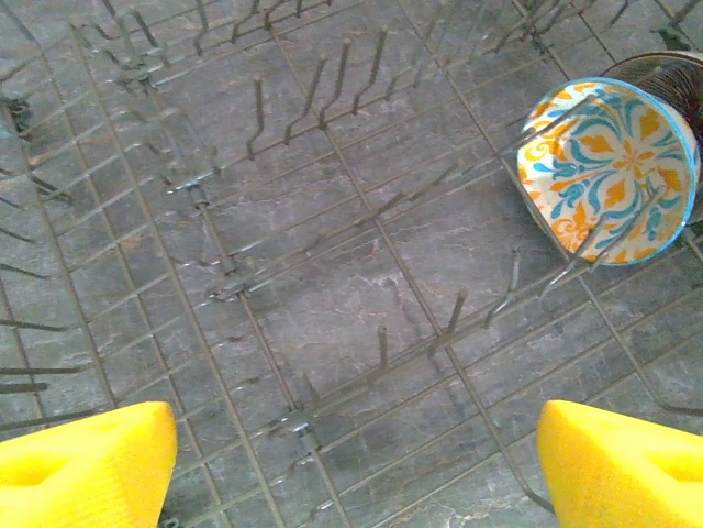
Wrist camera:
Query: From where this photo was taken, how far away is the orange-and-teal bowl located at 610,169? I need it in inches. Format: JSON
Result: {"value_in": 12.0}
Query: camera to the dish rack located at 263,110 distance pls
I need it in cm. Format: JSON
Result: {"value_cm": 37.4}
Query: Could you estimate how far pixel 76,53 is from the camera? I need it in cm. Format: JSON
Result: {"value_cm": 38.7}
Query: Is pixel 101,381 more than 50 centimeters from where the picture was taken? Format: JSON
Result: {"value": false}
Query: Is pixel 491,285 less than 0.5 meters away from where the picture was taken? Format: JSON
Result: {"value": true}
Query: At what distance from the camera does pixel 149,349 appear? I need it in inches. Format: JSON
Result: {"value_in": 12.5}
